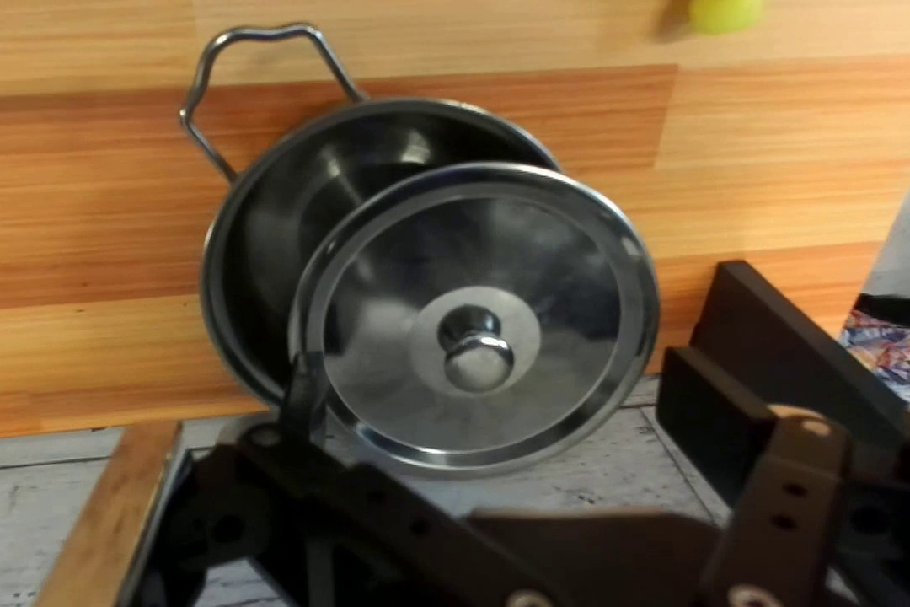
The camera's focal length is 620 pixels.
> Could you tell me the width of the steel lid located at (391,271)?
9 cm.
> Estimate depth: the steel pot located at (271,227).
16 cm.
